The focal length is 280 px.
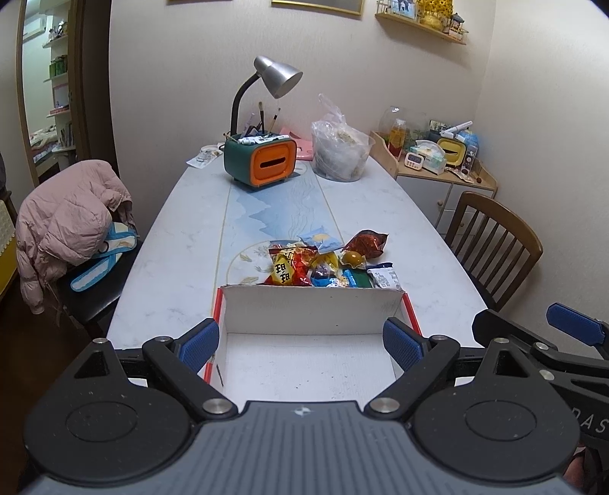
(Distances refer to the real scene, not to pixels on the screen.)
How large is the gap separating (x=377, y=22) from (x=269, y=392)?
1404 mm

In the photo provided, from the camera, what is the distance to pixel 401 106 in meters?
1.193

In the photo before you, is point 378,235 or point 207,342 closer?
point 207,342

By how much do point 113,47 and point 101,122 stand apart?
1692mm

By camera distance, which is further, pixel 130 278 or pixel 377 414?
pixel 130 278

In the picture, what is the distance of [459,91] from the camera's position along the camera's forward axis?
1.138 m

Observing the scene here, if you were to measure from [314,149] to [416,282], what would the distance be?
0.593 metres

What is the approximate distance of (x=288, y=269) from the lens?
1.698ft

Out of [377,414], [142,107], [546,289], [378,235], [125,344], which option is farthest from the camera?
[142,107]

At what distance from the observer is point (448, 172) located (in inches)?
46.37

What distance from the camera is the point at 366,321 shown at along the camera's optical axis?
456mm

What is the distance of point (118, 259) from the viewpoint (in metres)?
0.953

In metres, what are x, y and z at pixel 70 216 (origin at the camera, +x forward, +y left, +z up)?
(0.781, 0.841, 0.136)

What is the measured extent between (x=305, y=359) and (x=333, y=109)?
888mm

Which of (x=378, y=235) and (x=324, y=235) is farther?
(x=324, y=235)

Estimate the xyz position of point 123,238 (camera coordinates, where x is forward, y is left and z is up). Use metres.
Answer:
(1.017, 0.741, 0.062)

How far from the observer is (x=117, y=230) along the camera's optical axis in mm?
1033

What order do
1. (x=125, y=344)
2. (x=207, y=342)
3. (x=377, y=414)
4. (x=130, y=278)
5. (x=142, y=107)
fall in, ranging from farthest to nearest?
(x=142, y=107) > (x=130, y=278) > (x=125, y=344) > (x=207, y=342) > (x=377, y=414)

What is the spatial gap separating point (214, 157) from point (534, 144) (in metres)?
1.383

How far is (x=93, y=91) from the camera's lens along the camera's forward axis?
1787 millimetres

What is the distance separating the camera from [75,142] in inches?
78.96

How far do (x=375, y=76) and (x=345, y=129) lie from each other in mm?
461

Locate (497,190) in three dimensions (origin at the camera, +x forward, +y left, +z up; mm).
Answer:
(1153, -977, 315)
